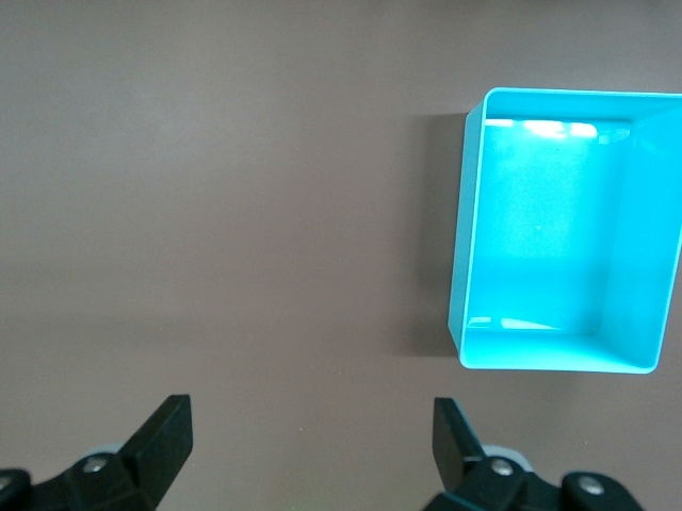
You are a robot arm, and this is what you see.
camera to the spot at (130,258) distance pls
approximately 57.7 cm
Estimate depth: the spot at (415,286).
approximately 58.2 cm
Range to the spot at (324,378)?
approximately 61.0 cm
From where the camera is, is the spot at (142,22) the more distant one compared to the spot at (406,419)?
no
